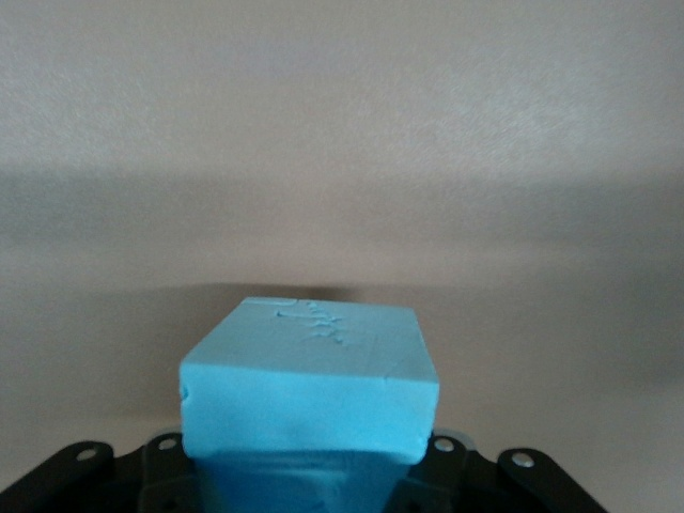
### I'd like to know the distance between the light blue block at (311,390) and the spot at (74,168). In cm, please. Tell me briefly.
Approximately 14.0 centimeters.

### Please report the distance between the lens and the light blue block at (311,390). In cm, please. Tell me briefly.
Looks like 9.9 centimeters.

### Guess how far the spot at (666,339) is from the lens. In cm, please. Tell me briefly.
Its depth is about 21.4 centimeters.

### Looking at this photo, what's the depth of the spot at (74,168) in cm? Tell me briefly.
Somewhere near 16.7 centimeters.

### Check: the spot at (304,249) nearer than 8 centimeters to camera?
No.

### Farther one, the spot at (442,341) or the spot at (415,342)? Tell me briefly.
The spot at (442,341) is the more distant one.

